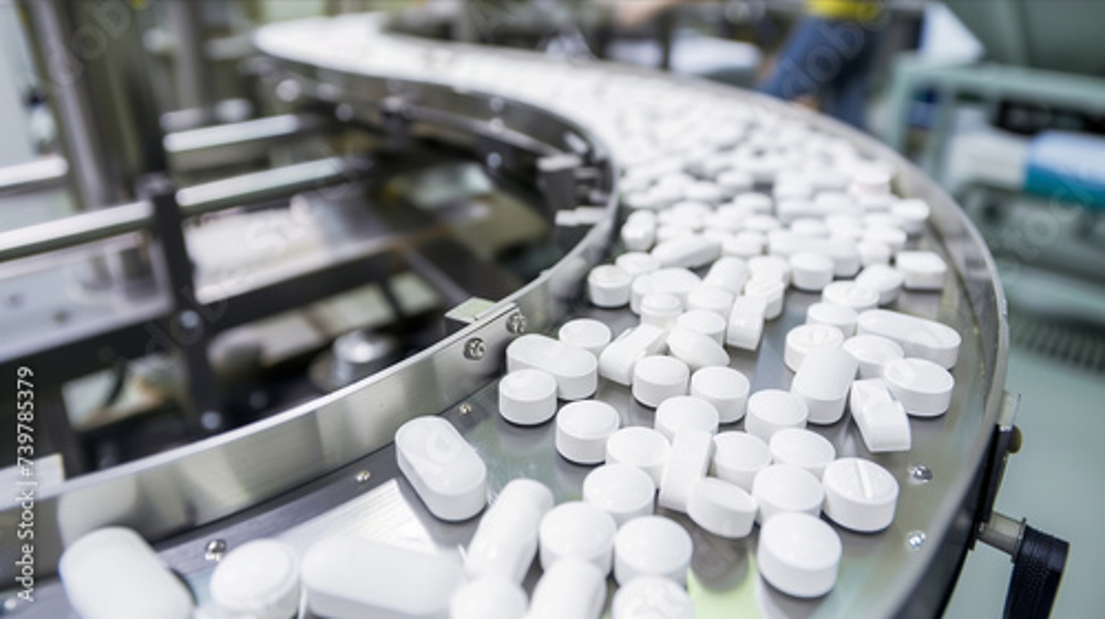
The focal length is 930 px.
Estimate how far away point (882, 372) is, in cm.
14.9
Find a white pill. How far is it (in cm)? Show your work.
Position in the image: (440, 467)
Edge pixels: (409, 421), (474, 513)
Size in pixels = sqrt((474 - 409)^2 + (513 - 421)^2) = 113 px
Real size: about 1.6 cm
Distance from the camera = focal length * real size / size in pixels = 930 * 1.6 / 113 = 13.2 cm
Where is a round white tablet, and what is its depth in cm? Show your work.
Position in the image: (798, 553)
Edge pixels: (765, 522), (832, 586)
Size in pixels = sqrt((832 - 765)^2 + (586 - 522)^2) = 93 px
Real size: about 1.1 cm
Distance from the camera = focal length * real size / size in pixels = 930 * 1.1 / 93 = 11.0 cm
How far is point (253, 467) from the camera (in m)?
0.13
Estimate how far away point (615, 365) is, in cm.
15.4
